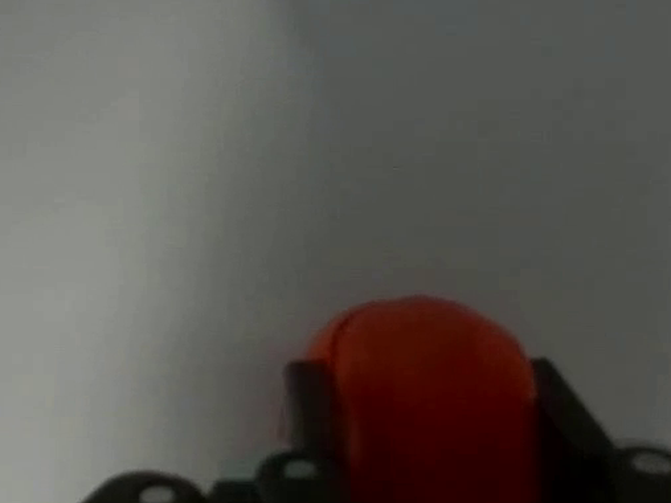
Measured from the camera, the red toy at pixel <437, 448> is 15.2 cm away.
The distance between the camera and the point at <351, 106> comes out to 19.6 cm.
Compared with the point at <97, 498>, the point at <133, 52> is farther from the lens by 7.5 cm.
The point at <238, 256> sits 19.3 cm from the camera.
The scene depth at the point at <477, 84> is 20.0 cm.
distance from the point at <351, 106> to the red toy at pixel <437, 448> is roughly 7.5 cm
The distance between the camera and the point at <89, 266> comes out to 18.9 cm.
